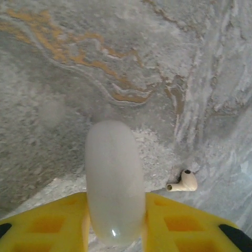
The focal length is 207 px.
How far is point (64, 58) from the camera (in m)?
0.088
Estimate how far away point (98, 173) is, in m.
0.066
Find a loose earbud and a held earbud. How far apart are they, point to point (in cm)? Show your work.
Loose earbud: pixel (183, 181), depth ≈ 17.4 cm
Held earbud: pixel (113, 173), depth ≈ 6.5 cm
Difference in the image plane ≈ 6.8 cm
Depth difference = 17.4 − 6.5 = 10.9 cm
Total distance = √(difference in the image plane² + depth difference²) = √(6.8² + 10.9²) = 12.8 cm
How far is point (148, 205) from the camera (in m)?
0.072
